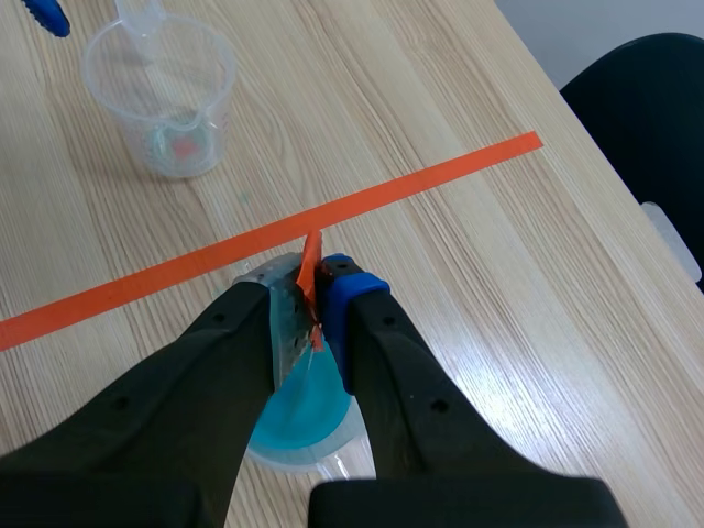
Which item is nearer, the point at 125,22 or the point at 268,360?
the point at 268,360

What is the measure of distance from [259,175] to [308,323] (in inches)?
10.37

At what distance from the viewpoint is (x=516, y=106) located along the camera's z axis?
0.452 meters

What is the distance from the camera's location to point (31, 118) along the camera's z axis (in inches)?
13.51

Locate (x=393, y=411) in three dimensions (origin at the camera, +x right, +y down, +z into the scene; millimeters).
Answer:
(6, 25, 71)

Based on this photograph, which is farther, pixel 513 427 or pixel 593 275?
pixel 593 275

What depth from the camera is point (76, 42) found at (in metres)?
0.375

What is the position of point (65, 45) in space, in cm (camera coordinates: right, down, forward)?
(-25.7, -18.9, 37.1)

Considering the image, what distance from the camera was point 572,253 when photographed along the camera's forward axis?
0.403 metres

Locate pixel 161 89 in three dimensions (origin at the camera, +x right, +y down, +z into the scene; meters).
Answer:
(-0.173, -0.151, 0.374)

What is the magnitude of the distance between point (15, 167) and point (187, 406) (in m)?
0.361

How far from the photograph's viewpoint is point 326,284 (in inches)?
4.52

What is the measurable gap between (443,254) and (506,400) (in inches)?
5.11

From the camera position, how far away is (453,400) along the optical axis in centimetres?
6.7

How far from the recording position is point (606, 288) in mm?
397

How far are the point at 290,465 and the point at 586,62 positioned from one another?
102.3cm

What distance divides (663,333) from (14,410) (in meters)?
0.518

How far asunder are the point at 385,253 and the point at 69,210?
0.248m

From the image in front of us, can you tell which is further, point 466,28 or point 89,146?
point 466,28

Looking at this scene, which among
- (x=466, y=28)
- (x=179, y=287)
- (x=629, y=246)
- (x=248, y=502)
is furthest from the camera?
(x=466, y=28)

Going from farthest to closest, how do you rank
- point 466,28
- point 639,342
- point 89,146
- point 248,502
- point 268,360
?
point 466,28, point 639,342, point 89,146, point 248,502, point 268,360

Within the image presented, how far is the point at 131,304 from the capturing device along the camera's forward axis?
0.310 m

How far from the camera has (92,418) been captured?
0.199ft
